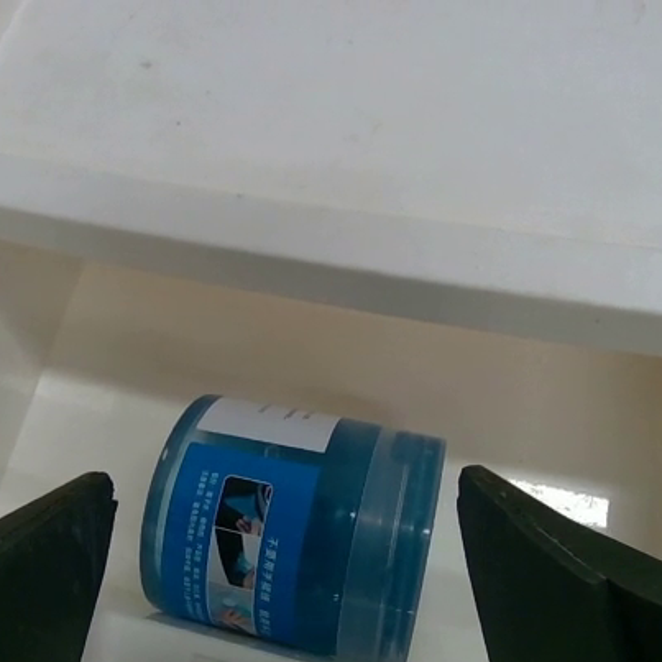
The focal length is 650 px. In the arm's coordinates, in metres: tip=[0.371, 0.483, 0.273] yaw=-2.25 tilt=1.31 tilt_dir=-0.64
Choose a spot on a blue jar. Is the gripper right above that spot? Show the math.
Blue jar: at (288, 518)
Where the gripper would land: (288, 489)
Error right in the picture ≈ 0.000 m
Error up in the picture ≈ -0.006 m
Picture right, in the arm's axes = (cos(yaw), sin(yaw)) = (cos(-2.25), sin(-2.25)) = (-0.628, -0.778)
Picture up, in the arm's axes = (-sin(yaw), cos(yaw)) = (0.778, -0.628)
Move = error right × picture right + error up × picture up = 0.000 × (-0.628, -0.778) + (-0.006) × (0.778, -0.628) = (-0.005, 0.004) m
Target = tip + move = (0.371, 0.483) + (-0.005, 0.004) = (0.366, 0.487) m
Distance to move = √((-0.005)² + 0.004²) = 0.006 m
Lined up (within 0.02 m)? 0.006 < 0.02, so yes
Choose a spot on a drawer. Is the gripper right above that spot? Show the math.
Drawer: at (35, 368)
Where the gripper would land: (288, 489)
Error right in the picture ≈ -0.108 m
Error up in the picture ≈ 0.070 m
Picture right, in the arm's axes = (cos(yaw), sin(yaw)) = (cos(-2.25), sin(-2.25)) = (-0.628, -0.778)
Picture up, in the arm's axes = (-sin(yaw), cos(yaw)) = (0.778, -0.628)
Move = error right × picture right + error up × picture up = -0.108 × (-0.628, -0.778) + 0.070 × (0.778, -0.628) = (0.122, 0.040) m
Target = tip + move = (0.371, 0.483) + (0.122, 0.040) = (0.493, 0.523) m
Distance to move = √(0.122² + 0.040²) = 0.128 m
Lined up (within 0.02 m)? 0.128 ≥ 0.02, so no
